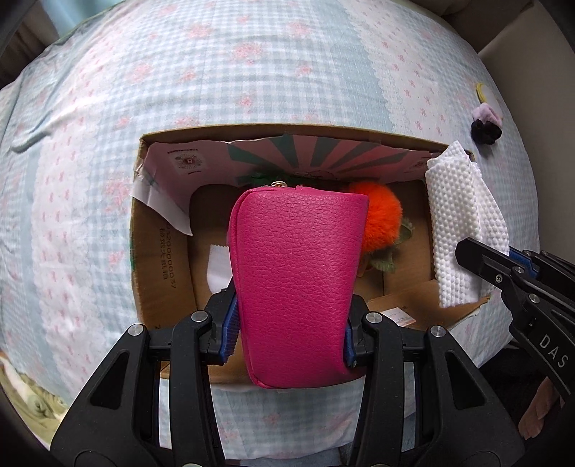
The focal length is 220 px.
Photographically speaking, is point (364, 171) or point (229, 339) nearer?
point (229, 339)

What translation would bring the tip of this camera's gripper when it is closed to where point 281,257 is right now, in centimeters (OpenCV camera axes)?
(-0.2, -2.0, -4.5)

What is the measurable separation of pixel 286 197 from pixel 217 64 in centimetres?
28.0

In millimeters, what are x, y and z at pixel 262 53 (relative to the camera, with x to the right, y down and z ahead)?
(-38, -244, 256)

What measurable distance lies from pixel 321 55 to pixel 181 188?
0.916 feet

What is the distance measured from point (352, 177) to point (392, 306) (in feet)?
0.462

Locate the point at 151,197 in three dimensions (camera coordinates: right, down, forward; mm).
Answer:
(-98, -16, 136)

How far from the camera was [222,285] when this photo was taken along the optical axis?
189mm

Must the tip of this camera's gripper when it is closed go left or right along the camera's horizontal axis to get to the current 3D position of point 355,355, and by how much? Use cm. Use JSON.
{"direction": "right", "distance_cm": 2.4}

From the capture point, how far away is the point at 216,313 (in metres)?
0.079

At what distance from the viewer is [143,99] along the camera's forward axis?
0.740 ft

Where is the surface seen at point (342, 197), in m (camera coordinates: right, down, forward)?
(0.022, -0.009, 0.089)

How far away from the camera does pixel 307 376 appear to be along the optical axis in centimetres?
7.7

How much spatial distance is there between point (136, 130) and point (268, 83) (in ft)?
0.609

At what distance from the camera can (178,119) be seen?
0.230 metres

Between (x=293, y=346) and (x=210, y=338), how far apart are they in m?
0.033

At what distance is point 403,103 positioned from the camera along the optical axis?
0.915ft

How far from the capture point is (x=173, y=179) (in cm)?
17.1

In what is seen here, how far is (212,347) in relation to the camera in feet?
0.213

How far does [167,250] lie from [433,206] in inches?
7.96

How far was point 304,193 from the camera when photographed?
0.089 metres

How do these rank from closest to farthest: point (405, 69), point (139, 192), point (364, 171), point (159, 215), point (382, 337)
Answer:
point (382, 337) < point (139, 192) < point (159, 215) < point (364, 171) < point (405, 69)

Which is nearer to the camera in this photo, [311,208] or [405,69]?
[311,208]

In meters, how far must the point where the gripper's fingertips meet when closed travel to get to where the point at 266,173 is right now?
0.109

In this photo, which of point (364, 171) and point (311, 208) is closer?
point (311, 208)

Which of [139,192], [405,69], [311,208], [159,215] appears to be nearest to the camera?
[311,208]

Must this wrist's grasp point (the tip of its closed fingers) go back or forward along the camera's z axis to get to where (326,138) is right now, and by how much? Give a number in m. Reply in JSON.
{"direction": "forward", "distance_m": 0.025}
